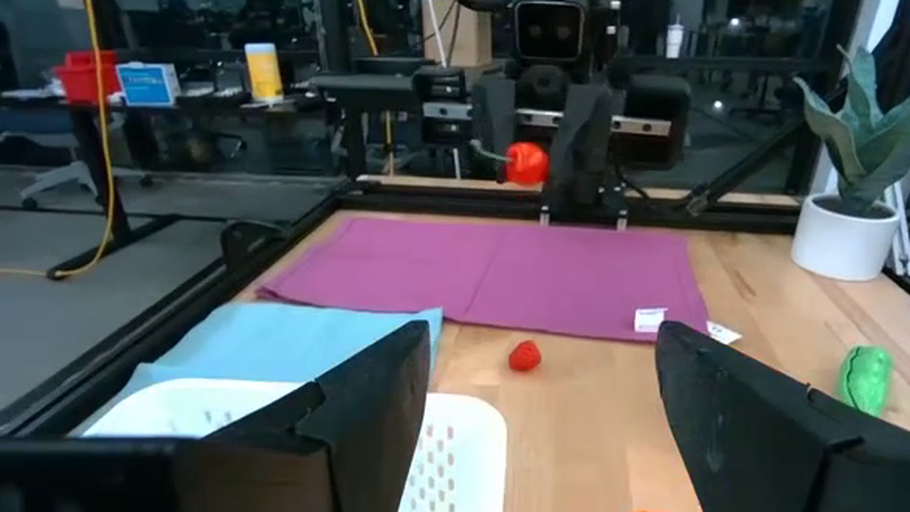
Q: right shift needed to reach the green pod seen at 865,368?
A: Yep.
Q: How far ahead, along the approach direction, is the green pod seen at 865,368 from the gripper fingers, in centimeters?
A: 23.3cm.
